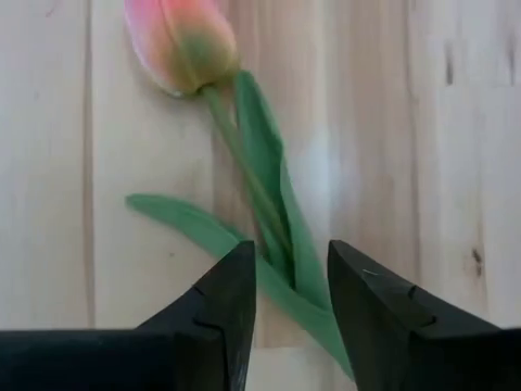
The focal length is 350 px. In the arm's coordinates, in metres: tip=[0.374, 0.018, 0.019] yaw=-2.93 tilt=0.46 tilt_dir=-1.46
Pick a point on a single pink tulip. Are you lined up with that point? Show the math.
Single pink tulip: pixel (182, 46)
Where the gripper would land: (285, 253)
Offset right in the picture ≈ -0.036 m
Offset up in the picture ≈ 0.069 m
Picture right, in the arm's axes = (cos(yaw), sin(yaw)) = (cos(-2.93), sin(-2.93)) = (-0.978, -0.210)
Picture up, in the arm's axes = (-sin(yaw), cos(yaw)) = (0.210, -0.978)
Move = offset right × picture right + offset up × picture up = -0.036 × (-0.978, -0.210) + 0.069 × (0.210, -0.978) = (0.050, -0.060) m
Target = tip + move = (0.374, 0.018) + (0.050, -0.060) = (0.424, -0.042) m
Distance to move = √(0.050² + (-0.060)²) = 0.078 m
Lined up (within 0.02 m)? 0.078 ≥ 0.02, so no
